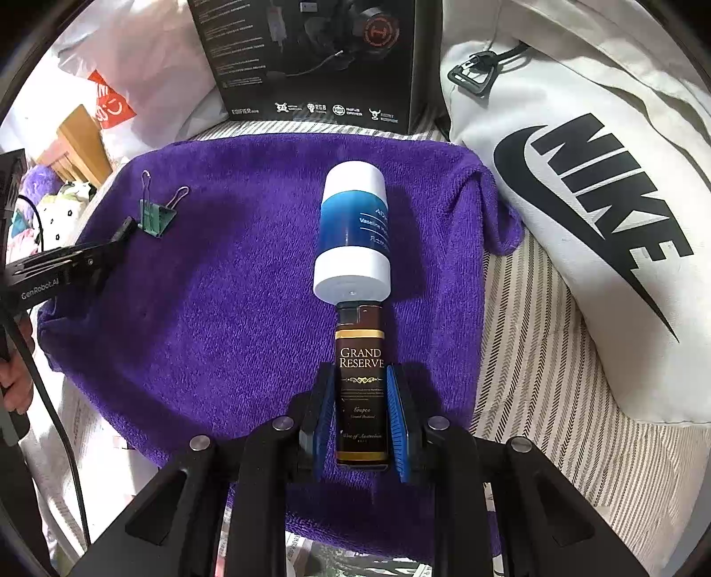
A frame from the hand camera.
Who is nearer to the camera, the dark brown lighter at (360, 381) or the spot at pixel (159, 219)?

the dark brown lighter at (360, 381)

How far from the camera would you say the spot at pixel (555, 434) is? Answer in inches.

4.4 inches

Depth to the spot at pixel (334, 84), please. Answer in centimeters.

17.9 centimeters

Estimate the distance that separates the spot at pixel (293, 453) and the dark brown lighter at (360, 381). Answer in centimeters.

5.2 centimeters

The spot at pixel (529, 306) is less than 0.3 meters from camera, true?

yep

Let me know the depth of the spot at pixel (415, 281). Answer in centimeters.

14.4 centimeters

